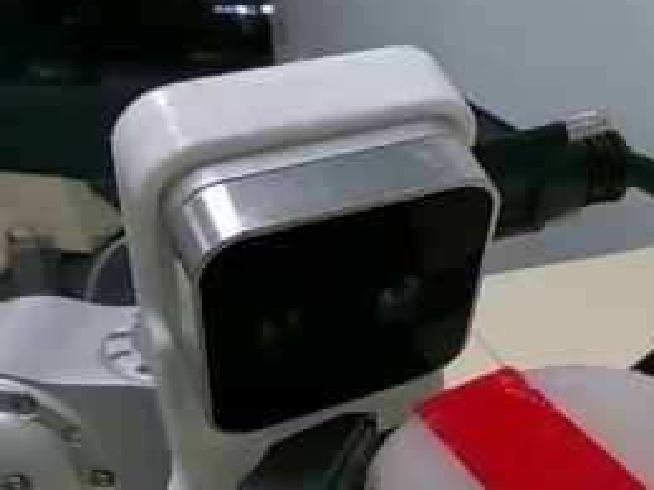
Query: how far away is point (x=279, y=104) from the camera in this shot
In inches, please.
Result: 5.0 in
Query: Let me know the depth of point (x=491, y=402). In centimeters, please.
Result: 9.5 cm
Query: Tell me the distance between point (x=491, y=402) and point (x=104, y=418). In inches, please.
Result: 5.1 in
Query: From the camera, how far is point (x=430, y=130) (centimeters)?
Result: 13.0 cm
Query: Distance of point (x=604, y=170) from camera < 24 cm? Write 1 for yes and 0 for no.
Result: 1
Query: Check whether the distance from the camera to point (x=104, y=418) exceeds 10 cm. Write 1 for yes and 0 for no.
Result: 1
